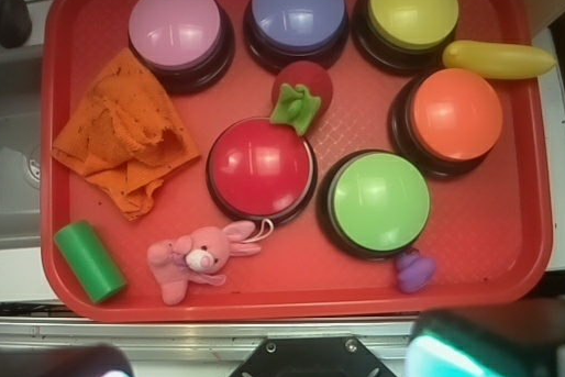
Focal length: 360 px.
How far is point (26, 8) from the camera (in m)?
0.301
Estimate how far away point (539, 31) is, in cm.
30.2
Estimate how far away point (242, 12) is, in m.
0.294
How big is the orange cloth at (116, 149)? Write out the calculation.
Actual span ≈ 9.0 cm
Edges: (87, 182), (166, 95)
Span in the image = √((166 − 87)² + (182 − 95)²) = 118 px
